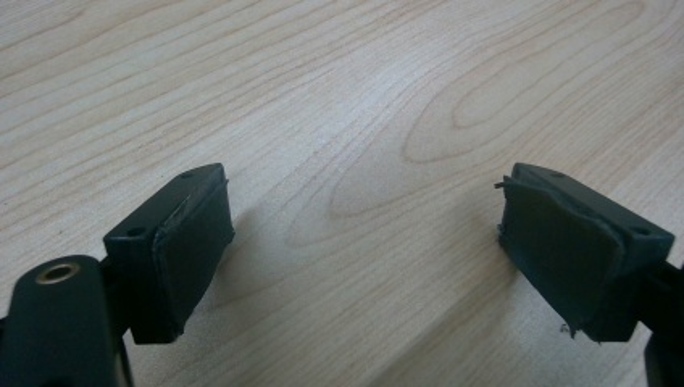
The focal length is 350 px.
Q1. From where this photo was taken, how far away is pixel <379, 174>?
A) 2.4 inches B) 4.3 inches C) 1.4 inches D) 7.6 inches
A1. B)

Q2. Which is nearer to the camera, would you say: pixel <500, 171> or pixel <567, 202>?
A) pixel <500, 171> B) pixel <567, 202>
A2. B)

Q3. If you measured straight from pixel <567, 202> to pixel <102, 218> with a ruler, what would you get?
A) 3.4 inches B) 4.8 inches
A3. B)

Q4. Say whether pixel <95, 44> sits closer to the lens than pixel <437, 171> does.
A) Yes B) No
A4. B)

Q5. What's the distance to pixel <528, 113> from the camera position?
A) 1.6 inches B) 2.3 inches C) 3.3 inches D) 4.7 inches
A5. D)

